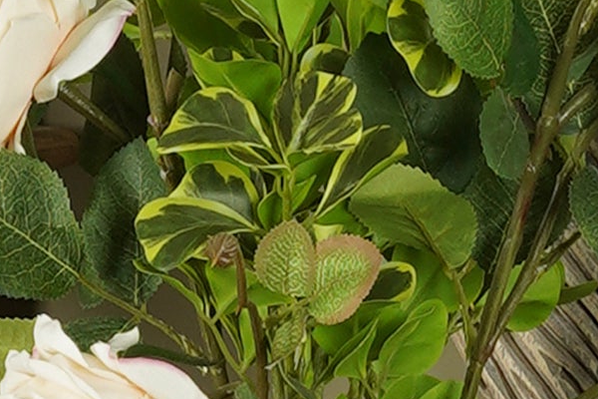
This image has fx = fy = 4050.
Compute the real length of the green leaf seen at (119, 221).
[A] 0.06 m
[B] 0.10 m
[A] 0.06 m
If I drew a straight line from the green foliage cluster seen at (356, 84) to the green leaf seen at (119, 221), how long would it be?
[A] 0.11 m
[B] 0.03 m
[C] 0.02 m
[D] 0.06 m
[A] 0.11 m
